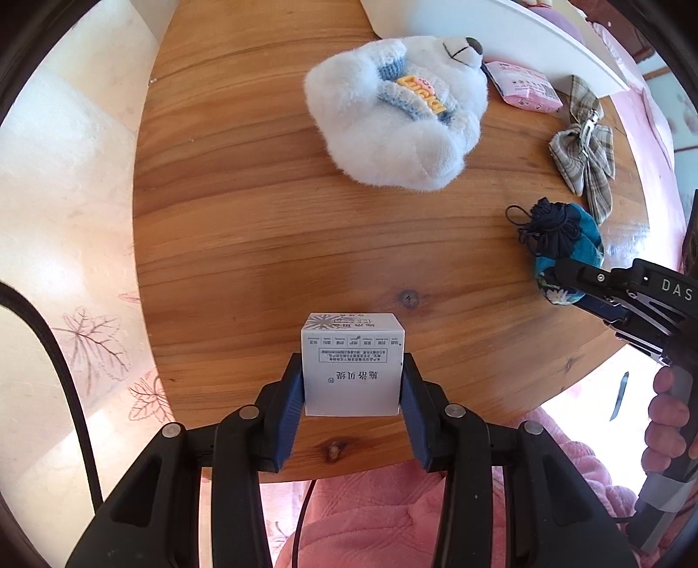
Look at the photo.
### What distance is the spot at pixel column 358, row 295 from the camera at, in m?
The depth is 0.166 meters.

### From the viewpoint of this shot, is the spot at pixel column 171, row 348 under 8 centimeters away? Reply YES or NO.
NO

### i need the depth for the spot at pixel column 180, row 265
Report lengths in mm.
Its depth is about 135 millimeters.

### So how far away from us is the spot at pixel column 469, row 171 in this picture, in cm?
Estimated at 18.5 centimeters.

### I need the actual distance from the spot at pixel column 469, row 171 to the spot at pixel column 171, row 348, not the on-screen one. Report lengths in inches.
Roughly 9.8 inches.

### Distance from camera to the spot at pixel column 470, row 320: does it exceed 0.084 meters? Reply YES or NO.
YES

